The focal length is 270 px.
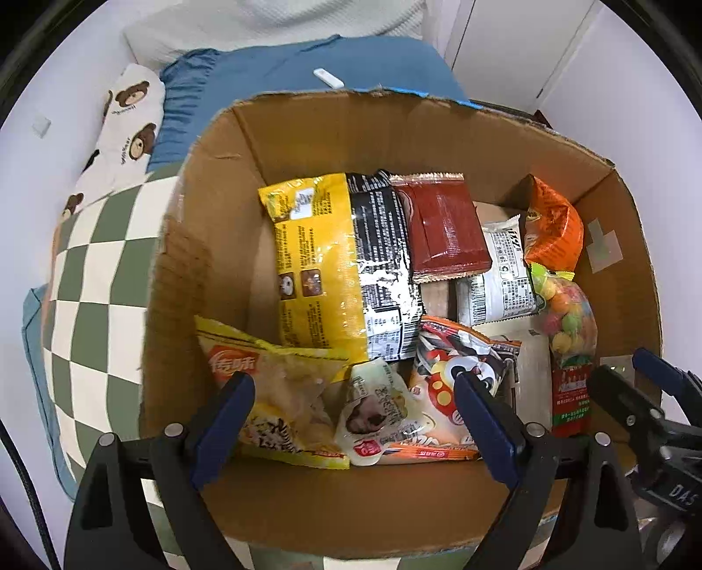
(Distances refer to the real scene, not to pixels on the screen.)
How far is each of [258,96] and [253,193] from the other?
0.282 ft

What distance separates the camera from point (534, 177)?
0.593ft

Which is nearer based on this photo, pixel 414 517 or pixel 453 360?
pixel 414 517

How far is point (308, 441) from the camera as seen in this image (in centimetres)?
15.2

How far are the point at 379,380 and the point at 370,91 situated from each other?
0.632 ft

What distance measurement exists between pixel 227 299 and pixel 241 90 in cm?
101.5

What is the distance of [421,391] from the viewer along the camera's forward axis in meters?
0.17

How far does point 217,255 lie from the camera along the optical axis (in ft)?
0.54

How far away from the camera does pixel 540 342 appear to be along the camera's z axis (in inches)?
6.84

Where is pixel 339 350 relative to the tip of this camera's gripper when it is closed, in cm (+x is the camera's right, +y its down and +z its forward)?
(-1.0, -0.9, 1.8)

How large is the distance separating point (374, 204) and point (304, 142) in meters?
0.08

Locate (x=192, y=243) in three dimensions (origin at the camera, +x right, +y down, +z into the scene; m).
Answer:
(-0.101, -0.037, 0.140)

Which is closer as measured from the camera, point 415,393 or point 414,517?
point 414,517

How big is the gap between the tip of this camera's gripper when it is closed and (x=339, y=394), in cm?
6.3

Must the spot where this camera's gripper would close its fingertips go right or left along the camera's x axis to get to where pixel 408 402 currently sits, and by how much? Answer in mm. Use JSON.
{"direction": "right", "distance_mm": 33}

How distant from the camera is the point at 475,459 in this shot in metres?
0.18

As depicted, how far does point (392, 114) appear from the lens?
0.15 m

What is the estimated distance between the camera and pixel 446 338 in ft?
0.56

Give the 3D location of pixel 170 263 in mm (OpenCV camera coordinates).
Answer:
(-105, -23, 122)

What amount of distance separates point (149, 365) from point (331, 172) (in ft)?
0.64

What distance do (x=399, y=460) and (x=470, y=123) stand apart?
259 mm

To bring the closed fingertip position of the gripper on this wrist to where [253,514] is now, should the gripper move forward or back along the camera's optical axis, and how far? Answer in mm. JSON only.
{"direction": "back", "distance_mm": 33}

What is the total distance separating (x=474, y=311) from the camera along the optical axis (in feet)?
0.60

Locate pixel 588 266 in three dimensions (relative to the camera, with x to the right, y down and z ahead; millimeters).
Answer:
(221, -37, 189)

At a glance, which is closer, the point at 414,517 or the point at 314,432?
the point at 414,517
